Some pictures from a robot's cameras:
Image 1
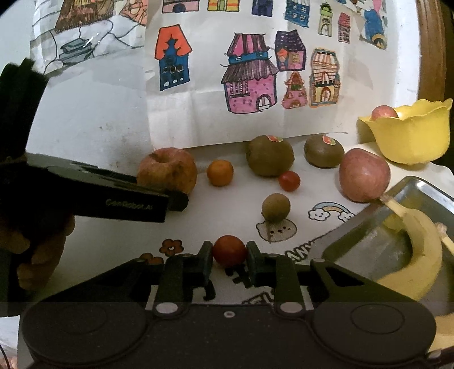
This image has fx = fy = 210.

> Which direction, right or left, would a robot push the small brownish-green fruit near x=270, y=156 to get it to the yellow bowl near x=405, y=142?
Right
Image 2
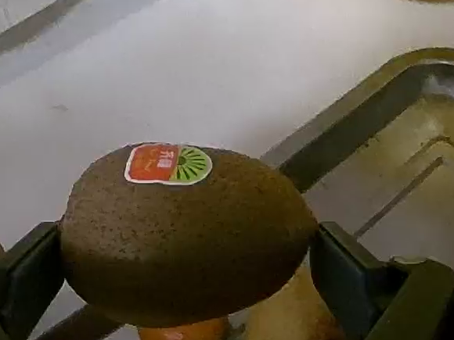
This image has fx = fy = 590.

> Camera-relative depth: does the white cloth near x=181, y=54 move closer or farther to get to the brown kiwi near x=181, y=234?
Closer
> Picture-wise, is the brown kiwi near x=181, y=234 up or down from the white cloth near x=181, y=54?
Down
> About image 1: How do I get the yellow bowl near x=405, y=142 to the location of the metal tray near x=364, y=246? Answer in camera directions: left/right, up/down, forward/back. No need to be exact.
17 centimetres to the left, then 14 centimetres down, then 9 centimetres back
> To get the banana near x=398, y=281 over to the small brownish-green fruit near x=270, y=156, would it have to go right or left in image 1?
Left
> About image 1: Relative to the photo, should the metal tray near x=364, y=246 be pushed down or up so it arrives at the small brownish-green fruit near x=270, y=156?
Up
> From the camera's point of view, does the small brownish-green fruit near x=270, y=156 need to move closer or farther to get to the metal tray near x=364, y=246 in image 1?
Closer
